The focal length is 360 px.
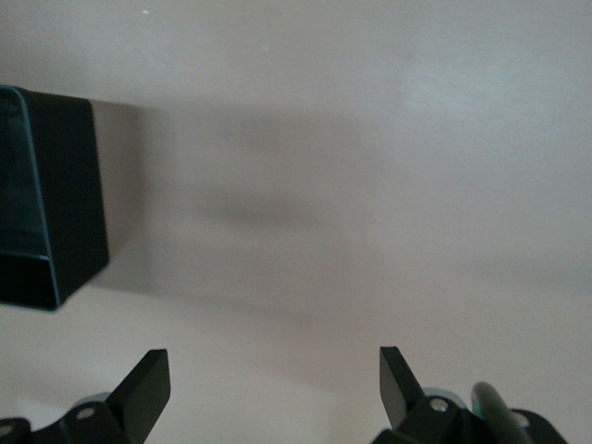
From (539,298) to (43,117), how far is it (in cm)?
55.4

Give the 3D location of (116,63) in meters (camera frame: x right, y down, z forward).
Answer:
(-0.207, -0.182, 0.403)

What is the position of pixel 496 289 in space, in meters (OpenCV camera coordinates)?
(0.229, 0.077, 0.412)

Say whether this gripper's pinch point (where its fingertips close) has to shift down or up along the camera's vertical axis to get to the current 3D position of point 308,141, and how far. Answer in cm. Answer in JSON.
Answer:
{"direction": "up", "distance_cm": 15.1}

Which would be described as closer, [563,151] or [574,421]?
[563,151]

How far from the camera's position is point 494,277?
408mm

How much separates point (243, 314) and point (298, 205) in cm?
17.0

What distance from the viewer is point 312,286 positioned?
0.450m

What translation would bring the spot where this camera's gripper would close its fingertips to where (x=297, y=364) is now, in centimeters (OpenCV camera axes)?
(0.9, 13.4, 32.6)

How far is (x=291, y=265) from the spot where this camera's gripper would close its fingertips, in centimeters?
28.2

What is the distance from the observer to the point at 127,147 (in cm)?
43.2

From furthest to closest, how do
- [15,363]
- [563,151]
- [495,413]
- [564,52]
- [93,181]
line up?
[15,363], [93,181], [563,151], [564,52], [495,413]

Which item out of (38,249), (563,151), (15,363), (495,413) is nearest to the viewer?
(495,413)

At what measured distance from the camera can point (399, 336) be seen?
45.0cm

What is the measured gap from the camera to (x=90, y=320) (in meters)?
0.526

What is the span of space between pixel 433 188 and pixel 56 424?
373mm

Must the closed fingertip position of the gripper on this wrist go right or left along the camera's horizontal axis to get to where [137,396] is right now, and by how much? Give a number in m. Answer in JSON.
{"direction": "left", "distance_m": 0.043}

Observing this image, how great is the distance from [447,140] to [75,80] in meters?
0.427

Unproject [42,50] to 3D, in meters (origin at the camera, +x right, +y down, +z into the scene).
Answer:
(-0.298, -0.201, 0.412)

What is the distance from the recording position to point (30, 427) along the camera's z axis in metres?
0.102

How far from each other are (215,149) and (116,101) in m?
0.131

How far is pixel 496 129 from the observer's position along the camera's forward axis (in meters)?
0.361

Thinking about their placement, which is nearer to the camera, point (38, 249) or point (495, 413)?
point (495, 413)

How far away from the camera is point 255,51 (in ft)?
1.233

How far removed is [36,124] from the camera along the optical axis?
32.6 centimetres

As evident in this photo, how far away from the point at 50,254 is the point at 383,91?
1.247 ft

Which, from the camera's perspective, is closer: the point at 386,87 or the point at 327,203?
the point at 386,87
